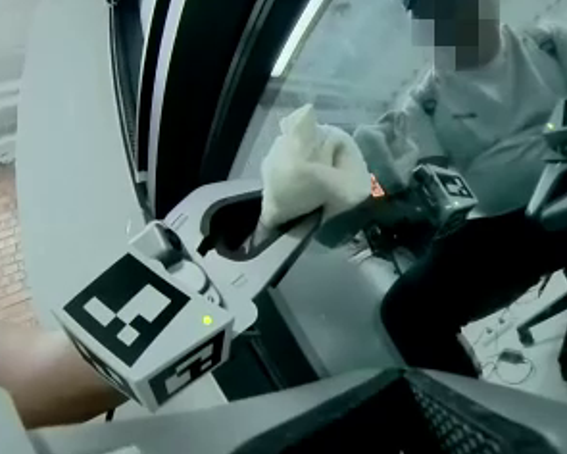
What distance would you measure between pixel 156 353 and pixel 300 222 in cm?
14.1

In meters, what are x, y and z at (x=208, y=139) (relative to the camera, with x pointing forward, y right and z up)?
(0.517, -0.132, 0.146)

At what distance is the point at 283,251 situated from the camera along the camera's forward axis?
233 millimetres

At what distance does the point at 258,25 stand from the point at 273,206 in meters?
0.259

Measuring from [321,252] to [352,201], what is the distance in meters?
0.599

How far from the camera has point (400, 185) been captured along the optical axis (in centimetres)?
27.7

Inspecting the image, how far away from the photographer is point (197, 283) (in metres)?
0.198

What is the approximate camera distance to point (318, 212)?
25.2 centimetres

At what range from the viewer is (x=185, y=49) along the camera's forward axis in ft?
1.119

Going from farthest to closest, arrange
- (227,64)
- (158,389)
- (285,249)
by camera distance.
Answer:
(227,64)
(285,249)
(158,389)

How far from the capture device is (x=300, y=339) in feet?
2.189

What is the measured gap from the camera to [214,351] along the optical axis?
18.5 centimetres

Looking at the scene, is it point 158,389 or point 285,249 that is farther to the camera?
point 285,249

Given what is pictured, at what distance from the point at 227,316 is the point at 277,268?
0.062 m

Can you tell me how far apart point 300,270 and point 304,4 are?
584 millimetres

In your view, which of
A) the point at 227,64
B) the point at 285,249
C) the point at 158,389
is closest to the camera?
the point at 158,389

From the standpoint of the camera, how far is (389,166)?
271 mm

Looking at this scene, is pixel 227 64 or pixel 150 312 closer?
pixel 150 312

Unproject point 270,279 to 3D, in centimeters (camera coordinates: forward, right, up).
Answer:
(22.3, -1.1, -3.9)

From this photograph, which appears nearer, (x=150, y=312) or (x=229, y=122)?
(x=150, y=312)

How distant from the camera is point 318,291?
749mm

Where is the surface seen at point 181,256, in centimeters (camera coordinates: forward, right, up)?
(20.7, -6.8, -1.9)

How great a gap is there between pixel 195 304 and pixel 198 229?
0.236 feet
